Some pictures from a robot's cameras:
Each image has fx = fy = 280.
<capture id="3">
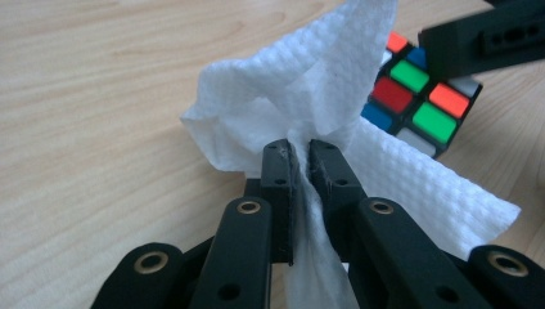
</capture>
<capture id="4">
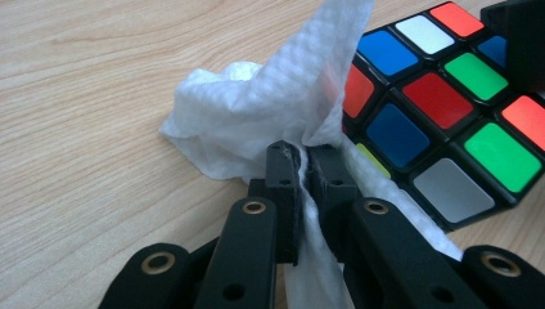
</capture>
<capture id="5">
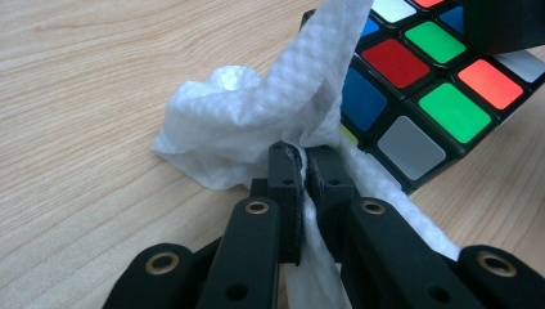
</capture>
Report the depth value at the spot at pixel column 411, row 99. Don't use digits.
seven centimetres

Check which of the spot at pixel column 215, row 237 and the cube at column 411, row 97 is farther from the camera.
the spot at pixel column 215, row 237

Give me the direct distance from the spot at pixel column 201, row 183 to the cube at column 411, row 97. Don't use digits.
eight centimetres

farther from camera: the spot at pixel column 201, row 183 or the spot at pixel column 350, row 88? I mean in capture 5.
the spot at pixel column 201, row 183

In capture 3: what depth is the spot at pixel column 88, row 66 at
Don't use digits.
seventeen centimetres

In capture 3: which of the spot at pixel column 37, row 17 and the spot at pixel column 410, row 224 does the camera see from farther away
the spot at pixel column 37, row 17

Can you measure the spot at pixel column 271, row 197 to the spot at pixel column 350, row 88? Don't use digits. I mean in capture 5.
four centimetres

